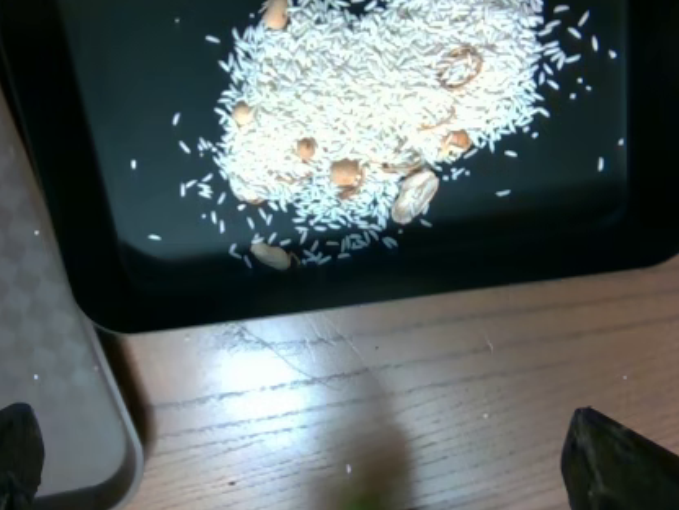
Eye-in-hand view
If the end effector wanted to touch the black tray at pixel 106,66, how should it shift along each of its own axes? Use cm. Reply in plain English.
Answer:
The TCP reaches the black tray at pixel 106,66 after a tool-frame translation of 8.9 centimeters left, 5.1 centimeters up and 18.9 centimeters forward.
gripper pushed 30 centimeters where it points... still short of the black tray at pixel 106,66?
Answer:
No
